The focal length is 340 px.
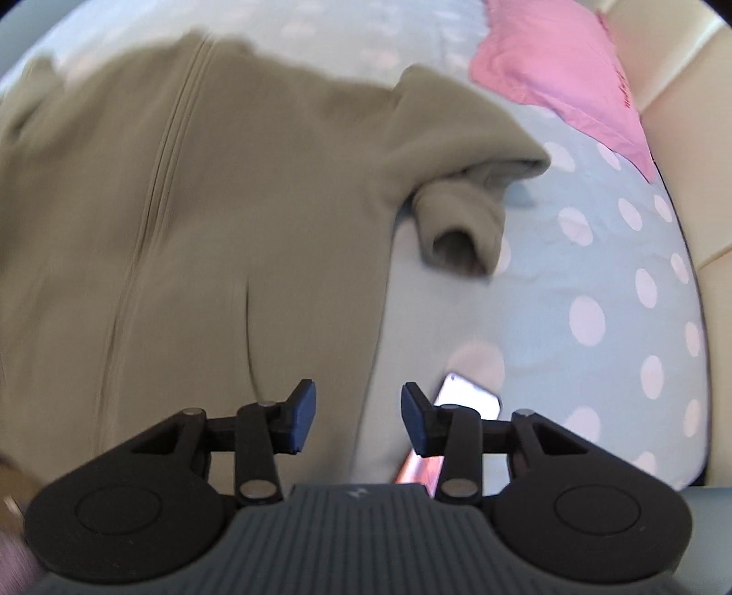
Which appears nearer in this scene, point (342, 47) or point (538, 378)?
point (538, 378)

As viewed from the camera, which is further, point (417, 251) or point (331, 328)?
point (417, 251)

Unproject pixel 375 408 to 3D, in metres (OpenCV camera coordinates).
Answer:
(0.015, 0.093, 0.315)

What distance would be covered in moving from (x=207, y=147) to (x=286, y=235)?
142 millimetres

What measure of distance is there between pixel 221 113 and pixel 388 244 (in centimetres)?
24.4

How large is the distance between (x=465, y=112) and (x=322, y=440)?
0.392 m

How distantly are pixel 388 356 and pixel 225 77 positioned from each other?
0.365 meters

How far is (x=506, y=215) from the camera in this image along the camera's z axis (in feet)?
1.364

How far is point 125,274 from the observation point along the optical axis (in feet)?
0.984

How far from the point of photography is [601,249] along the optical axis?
17.27 inches

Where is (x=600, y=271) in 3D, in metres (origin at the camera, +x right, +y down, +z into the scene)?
(0.359, -0.057, 0.424)

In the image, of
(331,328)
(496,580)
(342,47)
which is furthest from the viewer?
(342,47)

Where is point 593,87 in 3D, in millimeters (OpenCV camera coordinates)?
(490, -466, 485)

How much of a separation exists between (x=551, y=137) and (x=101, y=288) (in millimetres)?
723

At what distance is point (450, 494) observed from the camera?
2.22 inches

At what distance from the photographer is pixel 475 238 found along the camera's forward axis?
0.340 metres

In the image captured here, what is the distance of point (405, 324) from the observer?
345 mm

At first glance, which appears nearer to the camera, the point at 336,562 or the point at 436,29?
the point at 336,562

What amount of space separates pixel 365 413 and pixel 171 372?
0.184 m

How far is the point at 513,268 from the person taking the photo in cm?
39.1

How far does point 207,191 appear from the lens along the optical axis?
334 millimetres

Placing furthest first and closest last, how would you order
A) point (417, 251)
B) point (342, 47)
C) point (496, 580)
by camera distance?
point (342, 47), point (417, 251), point (496, 580)

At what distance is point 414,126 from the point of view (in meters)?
0.374
